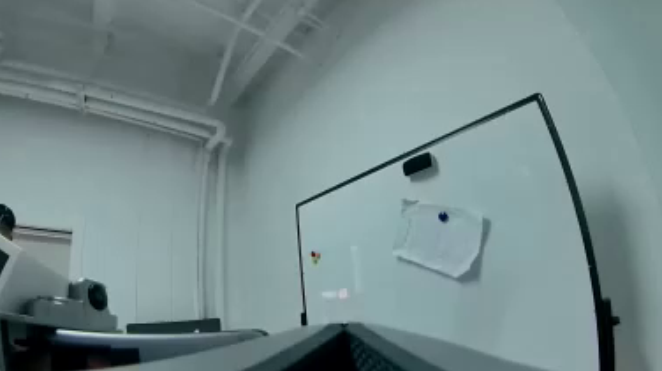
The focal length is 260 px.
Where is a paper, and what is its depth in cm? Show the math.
Pixel: (441, 240)
Opposite edges: (432, 270), (448, 207)
Size in the image = sqrt((448 - 432)^2 + (270 - 207)^2) = 65 px
True size ≈ 20.8 cm
Distance from the camera = focal length * true size / size in the image = 260 * 20.8 / 65 = 83.2 cm
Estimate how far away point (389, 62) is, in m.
1.459
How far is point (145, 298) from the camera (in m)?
1.815
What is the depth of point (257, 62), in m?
2.335
